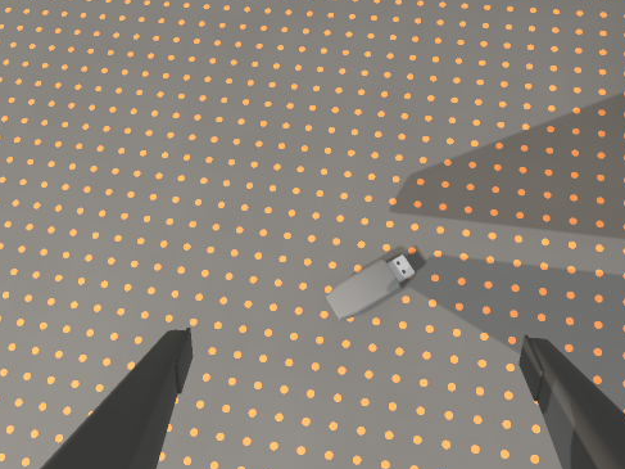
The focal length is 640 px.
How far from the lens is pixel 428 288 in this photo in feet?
0.740

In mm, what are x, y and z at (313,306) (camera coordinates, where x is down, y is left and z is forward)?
(25, 0, 228)

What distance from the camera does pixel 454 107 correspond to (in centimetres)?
25.1

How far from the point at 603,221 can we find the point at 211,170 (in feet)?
0.483

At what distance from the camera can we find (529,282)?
222 mm

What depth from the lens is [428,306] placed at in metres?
0.223

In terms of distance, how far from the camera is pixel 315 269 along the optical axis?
23.3cm

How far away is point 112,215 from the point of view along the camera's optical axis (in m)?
0.251

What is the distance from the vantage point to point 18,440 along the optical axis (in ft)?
0.730

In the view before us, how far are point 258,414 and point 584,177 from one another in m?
0.144

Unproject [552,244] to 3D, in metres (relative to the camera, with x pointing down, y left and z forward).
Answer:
(0.004, -0.085, 0.226)

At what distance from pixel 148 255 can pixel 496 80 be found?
5.95 inches

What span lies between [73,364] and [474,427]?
0.140 meters

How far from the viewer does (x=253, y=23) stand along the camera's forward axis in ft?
0.910

